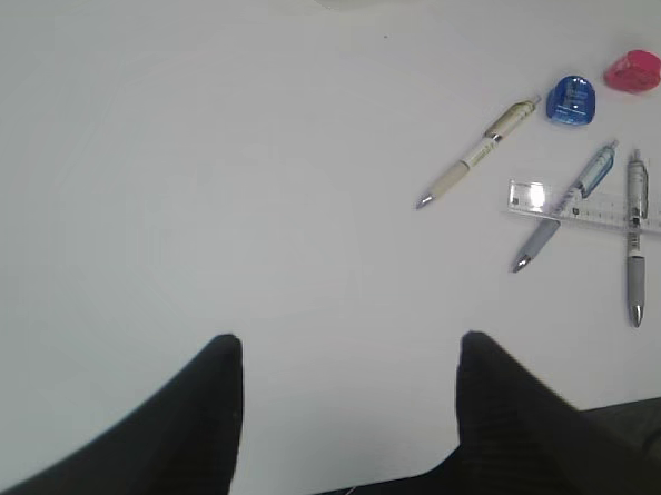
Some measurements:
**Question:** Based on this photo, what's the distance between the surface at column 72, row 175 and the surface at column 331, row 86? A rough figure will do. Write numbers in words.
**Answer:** two hundred twenty-one millimetres

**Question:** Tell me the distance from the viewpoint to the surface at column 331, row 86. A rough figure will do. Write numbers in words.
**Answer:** four hundred sixty-five millimetres

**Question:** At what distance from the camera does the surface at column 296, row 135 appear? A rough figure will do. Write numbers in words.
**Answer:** four hundred fifty-three millimetres

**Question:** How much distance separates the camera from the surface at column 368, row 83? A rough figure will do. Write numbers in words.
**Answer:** four hundred sixty-seven millimetres

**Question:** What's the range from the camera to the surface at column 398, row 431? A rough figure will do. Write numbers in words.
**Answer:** four hundred nine millimetres

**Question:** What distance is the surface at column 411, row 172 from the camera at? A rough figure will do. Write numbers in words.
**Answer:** four hundred fifty-one millimetres

